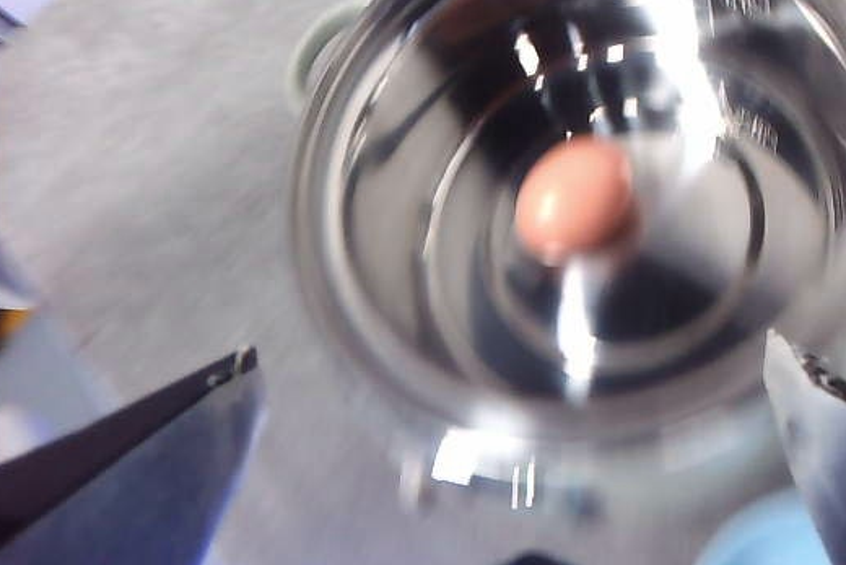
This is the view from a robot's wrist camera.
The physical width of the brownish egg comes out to 5.4 cm.
